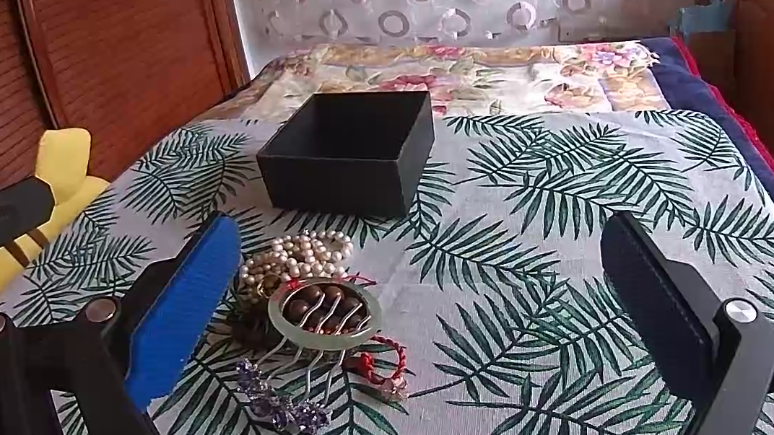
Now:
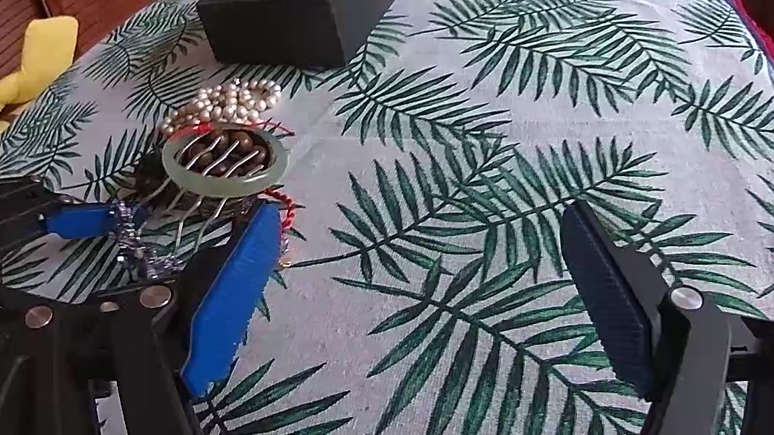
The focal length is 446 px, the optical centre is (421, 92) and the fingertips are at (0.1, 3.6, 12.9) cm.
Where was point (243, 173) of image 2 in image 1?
[352, 328]
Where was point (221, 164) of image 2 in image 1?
[330, 321]
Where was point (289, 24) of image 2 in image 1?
[353, 181]
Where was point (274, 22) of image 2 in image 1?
[339, 179]
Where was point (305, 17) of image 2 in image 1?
[371, 176]
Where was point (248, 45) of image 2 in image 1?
[310, 196]
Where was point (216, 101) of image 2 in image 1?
[291, 251]
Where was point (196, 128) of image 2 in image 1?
[289, 285]
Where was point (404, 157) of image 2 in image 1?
[480, 299]
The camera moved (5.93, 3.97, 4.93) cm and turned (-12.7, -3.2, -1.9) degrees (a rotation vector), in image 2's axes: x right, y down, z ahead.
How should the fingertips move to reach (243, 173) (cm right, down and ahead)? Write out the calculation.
In image 1: (352, 328)
Lens distortion: significant, but it mostly cancels in the depth
With the camera's turn undone = (352, 328) rotated by (12.7, 3.2, 1.9) degrees = (377, 210)
Parallax in x = 377 - 243 = 134 px
Pixels from centre = 377 - 421 = -44 px
Depth = (focal length · move right - pixels from centre · move ahead) / parallax = (446 · 5.93 - (-44) · 4.93) / 134 = (2644.78 - (-216.92)) / 134 = 2861.7 / 134 = 21.4 cm
Right of the camera ≈ -9.1 cm
Down from the camera ≈ 4.1 cm
Offset = (right, down, depth) - fingertips = (-9.1, 4.1, 21.4) - (0.1, 3.6, 12.9) = (-9.2, 0.5, 8.5) cm
Between the fingers? no
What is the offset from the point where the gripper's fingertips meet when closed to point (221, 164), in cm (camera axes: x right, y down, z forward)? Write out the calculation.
In image 1: (330, 321)
Lens distortion: significant, but it mostly cancels in the depth
With the camera's turn undone = (330, 321) rotated by (12.7, 3.2, 1.9) degrees = (357, 203)
Parallax in x = 357 - 221 = 136 px
Pixels from centre = 357 - 421 = -64 px
Depth = (focal length · move right - pixels from centre · move ahead) / parallax = (446 · 5.93 - (-64) · 4.93) / 136 = (2644.78 - (-315.52)) / 136 = 2960.3 / 136 = 21.8 cm
Right of the camera ≈ -10.7 cm
Down from the camera ≈ 3.8 cm
Offset = (right, down, depth) - fingertips = (-10.7, 3.8, 21.8) - (0.1, 3.6, 12.9) = (-10.8, 0.2, 8.9) cm
Between the fingers? no
